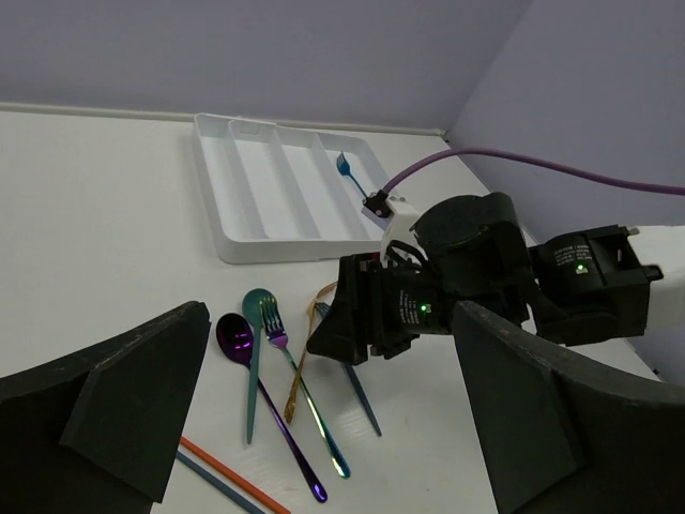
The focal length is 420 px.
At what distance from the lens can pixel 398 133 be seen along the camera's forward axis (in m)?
0.978

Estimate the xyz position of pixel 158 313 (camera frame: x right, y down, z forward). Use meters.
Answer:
(-0.198, 0.053, 0.442)

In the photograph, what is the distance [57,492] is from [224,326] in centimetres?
37.7

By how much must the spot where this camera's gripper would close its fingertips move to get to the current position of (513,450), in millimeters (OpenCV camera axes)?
(45, 27, -53)

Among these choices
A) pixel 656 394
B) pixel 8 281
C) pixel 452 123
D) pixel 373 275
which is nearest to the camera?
pixel 656 394

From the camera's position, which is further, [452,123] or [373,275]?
[452,123]

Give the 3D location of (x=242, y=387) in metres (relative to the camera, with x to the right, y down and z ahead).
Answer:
(-0.105, 0.126, 0.424)

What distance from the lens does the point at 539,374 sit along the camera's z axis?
0.267 ft

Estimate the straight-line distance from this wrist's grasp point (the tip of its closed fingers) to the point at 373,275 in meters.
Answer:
0.227

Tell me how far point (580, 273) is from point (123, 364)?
29.9cm

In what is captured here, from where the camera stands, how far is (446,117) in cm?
102.9

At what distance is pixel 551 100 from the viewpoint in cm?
84.8

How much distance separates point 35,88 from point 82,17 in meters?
0.125

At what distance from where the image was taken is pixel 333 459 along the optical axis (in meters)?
0.410

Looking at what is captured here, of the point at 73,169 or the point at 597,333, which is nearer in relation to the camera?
the point at 597,333

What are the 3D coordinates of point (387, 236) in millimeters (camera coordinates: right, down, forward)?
(38, -24, 381)

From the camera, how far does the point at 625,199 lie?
75.5 centimetres

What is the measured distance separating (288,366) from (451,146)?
82.2cm

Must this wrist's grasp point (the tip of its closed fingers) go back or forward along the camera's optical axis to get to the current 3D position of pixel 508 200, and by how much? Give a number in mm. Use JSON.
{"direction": "forward", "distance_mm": 152}

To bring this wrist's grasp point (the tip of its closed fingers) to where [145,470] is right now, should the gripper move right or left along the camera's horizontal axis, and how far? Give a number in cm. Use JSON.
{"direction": "left", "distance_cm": 4.6}

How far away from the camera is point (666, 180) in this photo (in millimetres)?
701

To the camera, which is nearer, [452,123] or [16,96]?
[16,96]

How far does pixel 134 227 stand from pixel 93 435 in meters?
0.469

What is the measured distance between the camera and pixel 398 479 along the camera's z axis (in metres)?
0.423

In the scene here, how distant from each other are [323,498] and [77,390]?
35.7cm

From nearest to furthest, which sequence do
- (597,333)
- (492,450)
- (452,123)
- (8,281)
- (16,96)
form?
(492,450)
(597,333)
(8,281)
(16,96)
(452,123)

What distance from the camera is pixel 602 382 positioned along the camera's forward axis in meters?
0.072
